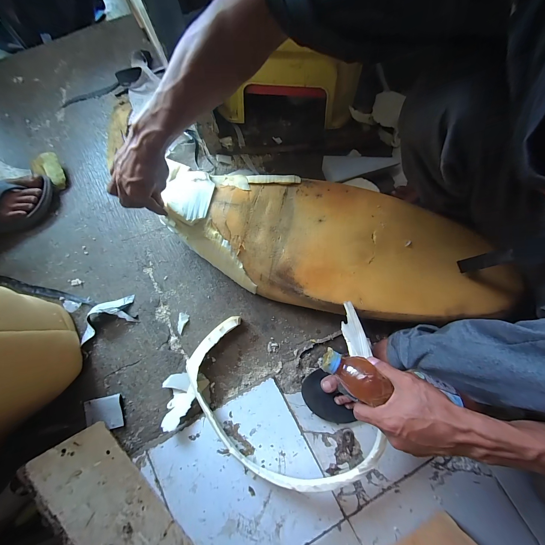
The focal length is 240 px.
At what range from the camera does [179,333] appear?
55.4cm

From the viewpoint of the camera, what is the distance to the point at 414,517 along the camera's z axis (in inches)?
17.88

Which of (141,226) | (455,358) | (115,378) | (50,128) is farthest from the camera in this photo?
(50,128)

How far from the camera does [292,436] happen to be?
1.638ft

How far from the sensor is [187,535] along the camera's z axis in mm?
453

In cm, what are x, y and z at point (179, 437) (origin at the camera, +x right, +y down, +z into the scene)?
(-19.2, 34.1, 49.9)

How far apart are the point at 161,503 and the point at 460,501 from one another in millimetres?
578

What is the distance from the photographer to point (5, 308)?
39.8 cm

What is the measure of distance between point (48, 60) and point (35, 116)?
0.608 feet

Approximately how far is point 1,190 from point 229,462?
2.613 feet

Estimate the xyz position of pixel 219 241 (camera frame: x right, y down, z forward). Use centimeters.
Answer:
(-11.1, -6.4, 50.0)

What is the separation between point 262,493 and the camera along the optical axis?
18.71 inches

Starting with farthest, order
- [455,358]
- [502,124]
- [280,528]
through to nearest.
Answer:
[280,528]
[455,358]
[502,124]

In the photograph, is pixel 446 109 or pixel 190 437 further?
pixel 190 437

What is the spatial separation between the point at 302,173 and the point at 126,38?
732mm

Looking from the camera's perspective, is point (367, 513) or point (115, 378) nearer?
point (367, 513)

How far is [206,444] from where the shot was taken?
19.52 inches

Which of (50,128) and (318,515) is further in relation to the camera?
(50,128)

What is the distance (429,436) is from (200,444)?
0.43 meters

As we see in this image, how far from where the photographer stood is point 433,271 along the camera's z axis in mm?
479

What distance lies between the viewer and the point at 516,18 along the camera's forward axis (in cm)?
16.3

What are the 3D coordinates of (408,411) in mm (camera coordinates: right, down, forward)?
(165, 170, 293)

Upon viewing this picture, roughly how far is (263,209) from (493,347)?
43.3 centimetres
